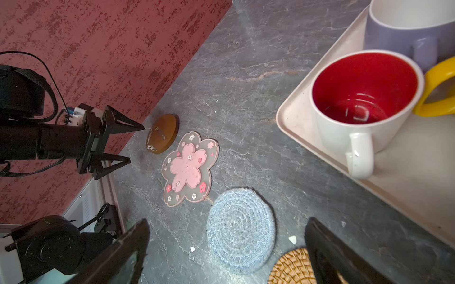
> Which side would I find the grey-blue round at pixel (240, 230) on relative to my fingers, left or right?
right
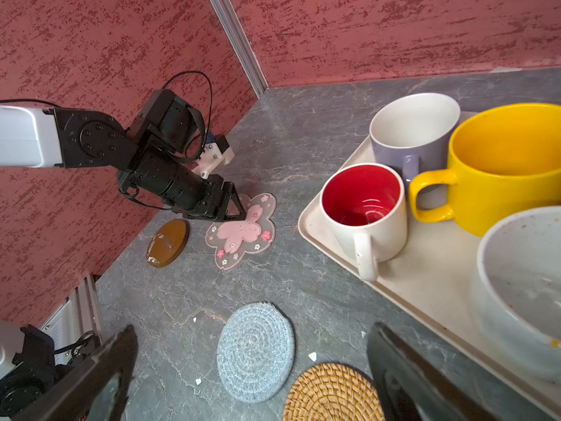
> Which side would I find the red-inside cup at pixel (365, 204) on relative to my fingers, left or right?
right
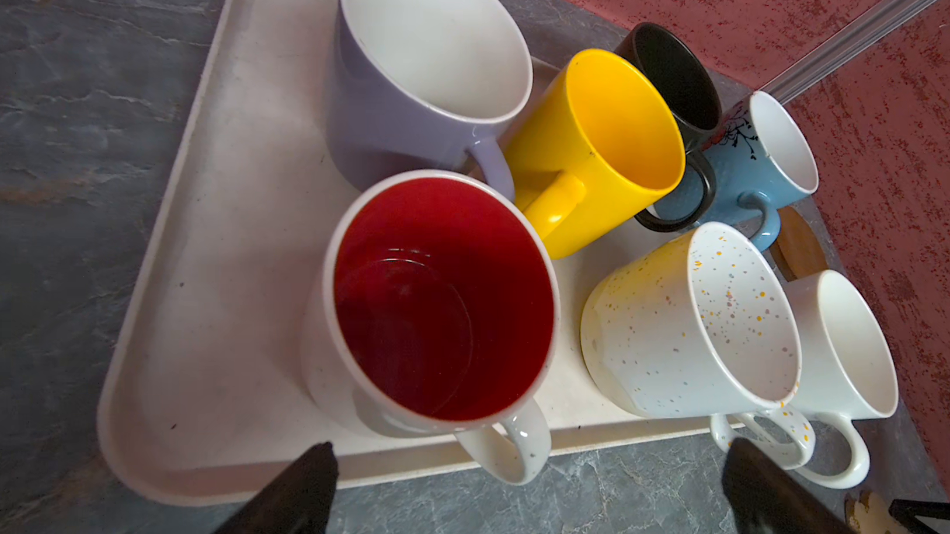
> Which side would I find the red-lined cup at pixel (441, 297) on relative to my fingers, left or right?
left
